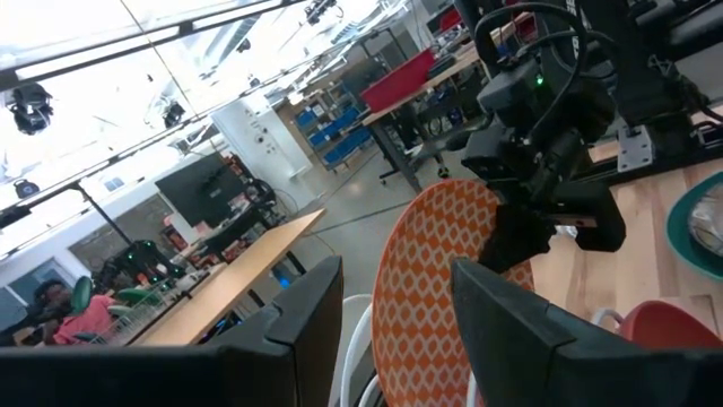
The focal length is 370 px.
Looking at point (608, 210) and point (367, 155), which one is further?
point (367, 155)

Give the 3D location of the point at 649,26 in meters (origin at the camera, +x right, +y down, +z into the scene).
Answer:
(0.693, -0.439, 0.882)

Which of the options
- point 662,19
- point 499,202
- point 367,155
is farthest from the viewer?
point 367,155

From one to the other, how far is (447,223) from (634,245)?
0.360 meters

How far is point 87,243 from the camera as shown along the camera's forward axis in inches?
124.72

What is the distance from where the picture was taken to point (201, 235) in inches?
109.70

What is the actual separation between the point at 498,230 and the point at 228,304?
1.613 meters

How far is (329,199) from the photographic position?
5741 millimetres

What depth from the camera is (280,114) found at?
545.2 cm

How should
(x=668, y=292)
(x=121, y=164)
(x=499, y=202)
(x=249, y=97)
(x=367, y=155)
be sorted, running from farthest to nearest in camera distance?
1. (x=367, y=155)
2. (x=249, y=97)
3. (x=121, y=164)
4. (x=668, y=292)
5. (x=499, y=202)

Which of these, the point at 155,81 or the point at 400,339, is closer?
the point at 400,339

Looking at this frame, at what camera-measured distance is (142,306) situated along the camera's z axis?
221.8cm

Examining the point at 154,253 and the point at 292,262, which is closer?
the point at 154,253

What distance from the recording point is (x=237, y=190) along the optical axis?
3.021 meters

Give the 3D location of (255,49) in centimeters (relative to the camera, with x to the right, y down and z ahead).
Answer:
(-151.6, -219.6, 507.0)

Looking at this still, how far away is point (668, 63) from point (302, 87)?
17.377 ft

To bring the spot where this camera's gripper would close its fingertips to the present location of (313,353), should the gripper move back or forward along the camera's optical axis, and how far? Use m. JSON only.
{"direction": "back", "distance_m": 0.043}

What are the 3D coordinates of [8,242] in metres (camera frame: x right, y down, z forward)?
(-2.934, 0.293, 2.984)

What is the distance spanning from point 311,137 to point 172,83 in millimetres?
1981

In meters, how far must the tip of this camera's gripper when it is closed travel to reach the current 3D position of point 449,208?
0.201

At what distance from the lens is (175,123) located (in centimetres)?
451.9

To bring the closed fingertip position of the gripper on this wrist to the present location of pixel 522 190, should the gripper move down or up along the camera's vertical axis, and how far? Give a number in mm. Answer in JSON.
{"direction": "up", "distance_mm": 34}

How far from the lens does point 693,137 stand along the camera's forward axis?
0.561 meters

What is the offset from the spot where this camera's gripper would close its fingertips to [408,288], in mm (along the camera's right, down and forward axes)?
(22, 41, 159)

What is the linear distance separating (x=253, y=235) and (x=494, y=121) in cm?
283.9

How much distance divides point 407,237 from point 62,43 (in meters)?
2.703

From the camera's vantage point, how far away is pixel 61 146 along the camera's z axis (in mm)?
3801
